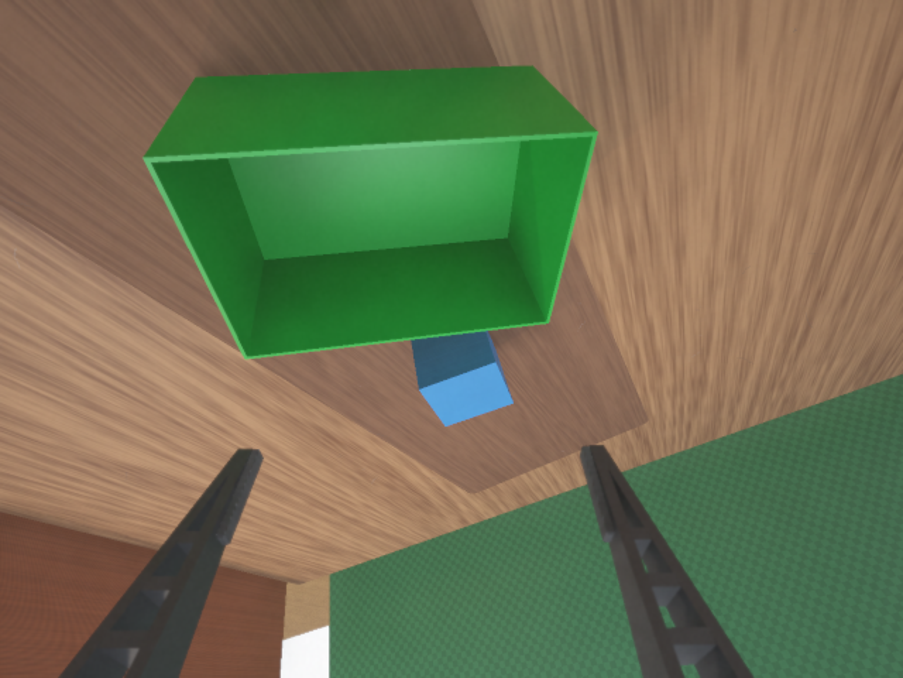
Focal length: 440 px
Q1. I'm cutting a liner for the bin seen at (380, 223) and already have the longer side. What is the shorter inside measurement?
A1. About 0.100 m.

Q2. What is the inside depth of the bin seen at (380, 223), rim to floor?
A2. About 0.081 m.

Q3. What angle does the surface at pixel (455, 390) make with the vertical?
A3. About 90°.

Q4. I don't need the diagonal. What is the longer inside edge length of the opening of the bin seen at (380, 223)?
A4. About 0.157 m.

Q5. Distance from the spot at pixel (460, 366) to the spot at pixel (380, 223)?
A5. About 0.110 m.

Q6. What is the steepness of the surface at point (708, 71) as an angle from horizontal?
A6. About 0°.

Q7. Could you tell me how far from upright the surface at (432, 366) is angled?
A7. About 0°.

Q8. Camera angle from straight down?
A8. About 48°.

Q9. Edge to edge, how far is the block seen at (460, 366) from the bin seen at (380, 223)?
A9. About 0.060 m.

